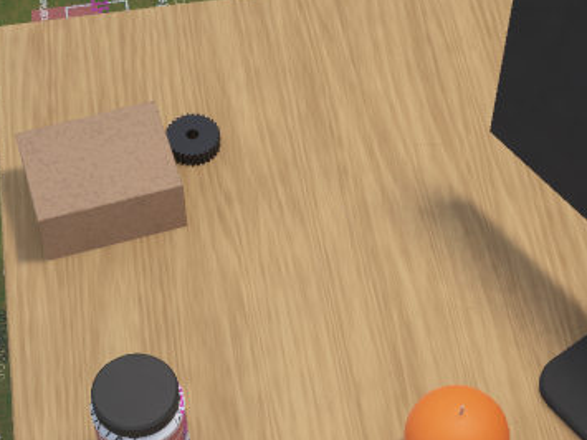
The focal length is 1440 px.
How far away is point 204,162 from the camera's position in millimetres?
1217

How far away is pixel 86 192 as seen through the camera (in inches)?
44.57

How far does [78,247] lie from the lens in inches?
45.61

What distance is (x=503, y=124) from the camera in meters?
1.092

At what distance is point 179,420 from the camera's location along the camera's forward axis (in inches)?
38.33

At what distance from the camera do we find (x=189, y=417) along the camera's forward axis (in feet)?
3.532

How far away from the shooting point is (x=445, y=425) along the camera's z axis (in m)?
0.997
